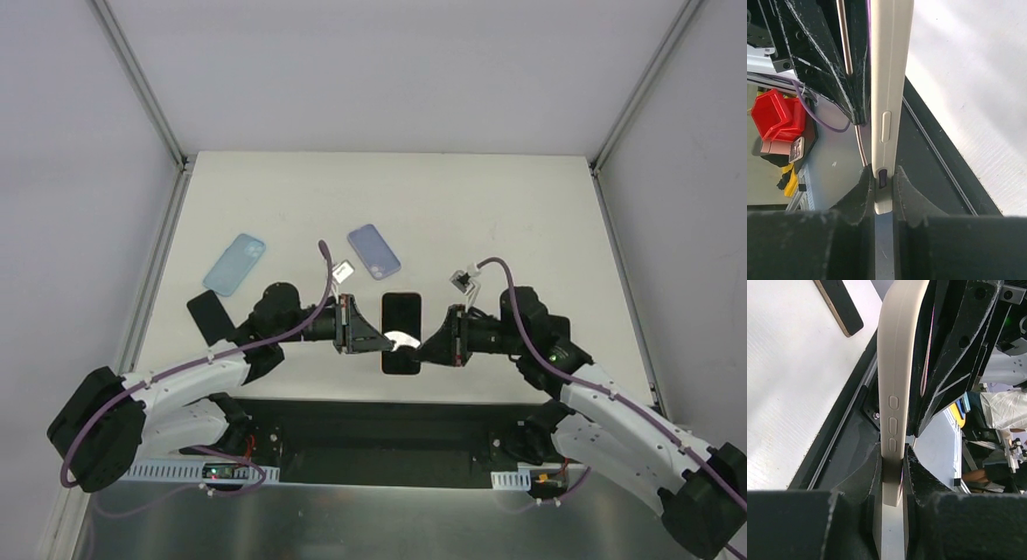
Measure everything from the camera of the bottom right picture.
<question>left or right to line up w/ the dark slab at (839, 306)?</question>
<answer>left</answer>
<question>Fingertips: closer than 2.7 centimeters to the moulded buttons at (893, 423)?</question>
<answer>no</answer>
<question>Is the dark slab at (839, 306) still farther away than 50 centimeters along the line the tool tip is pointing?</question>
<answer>no</answer>
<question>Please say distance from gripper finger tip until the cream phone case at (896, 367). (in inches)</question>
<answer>3.0 inches</answer>
